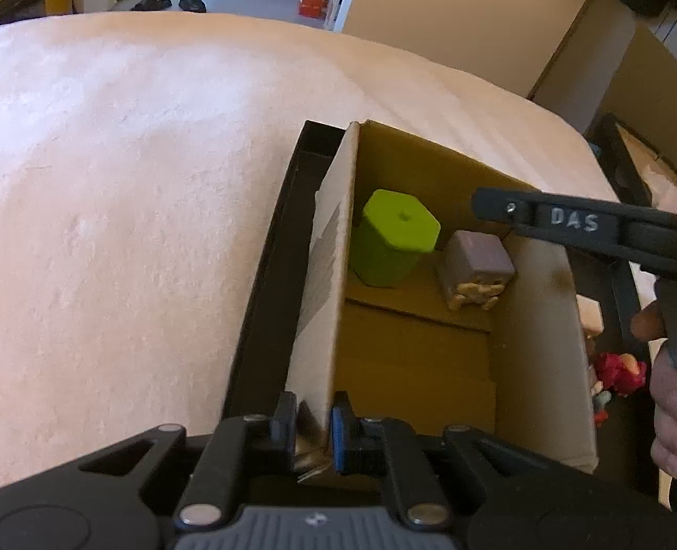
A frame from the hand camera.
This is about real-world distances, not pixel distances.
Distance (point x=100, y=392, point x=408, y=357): 205 mm
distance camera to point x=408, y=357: 263 mm
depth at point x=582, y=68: 1225 mm
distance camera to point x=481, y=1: 1240 mm
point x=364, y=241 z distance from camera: 259 mm
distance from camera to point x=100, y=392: 195 mm
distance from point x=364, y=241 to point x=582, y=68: 1653 mm
